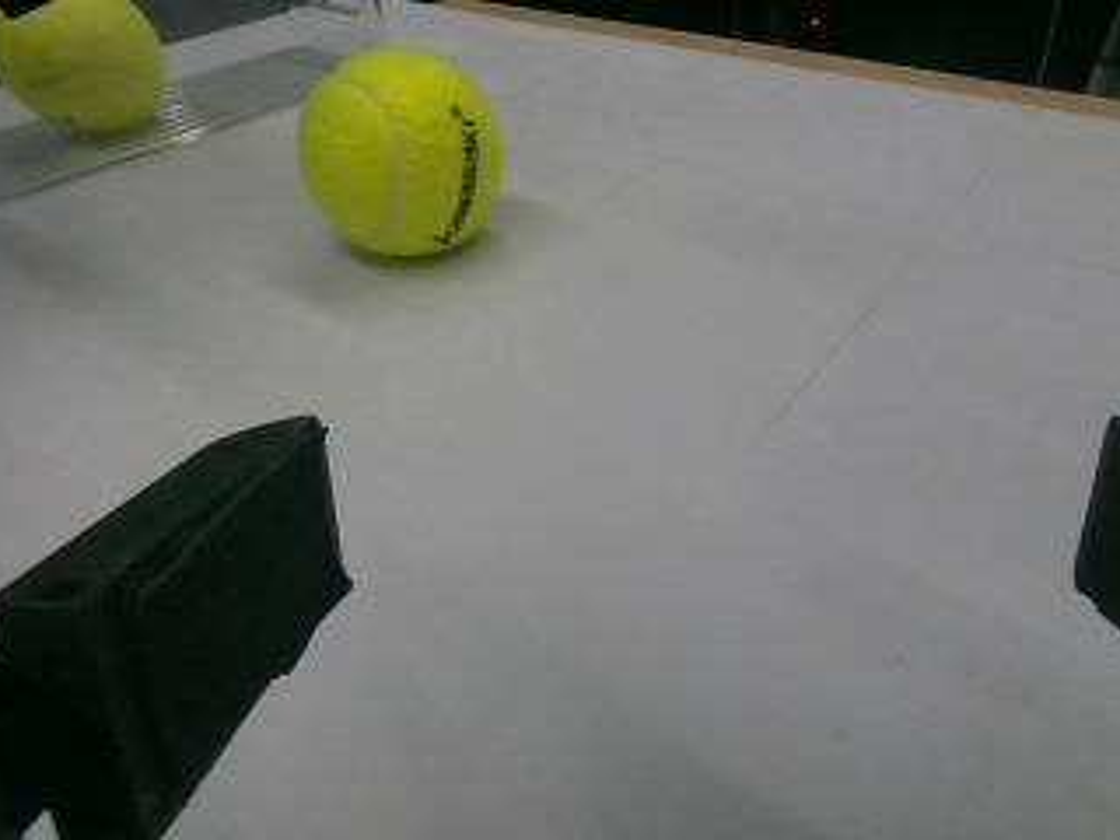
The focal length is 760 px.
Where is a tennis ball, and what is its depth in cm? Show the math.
Pixel: (400, 131)
Edges: (400, 47), (400, 253)
Span in pixels = 253 − 47 = 206 px
True span ≈ 6.3 cm
Distance from the camera = focal length × true span / span in pixels = 760 × 6.3 / 206 = 23.2 cm
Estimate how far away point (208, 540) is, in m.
0.066
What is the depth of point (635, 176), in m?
0.316
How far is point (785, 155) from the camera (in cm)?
32.9
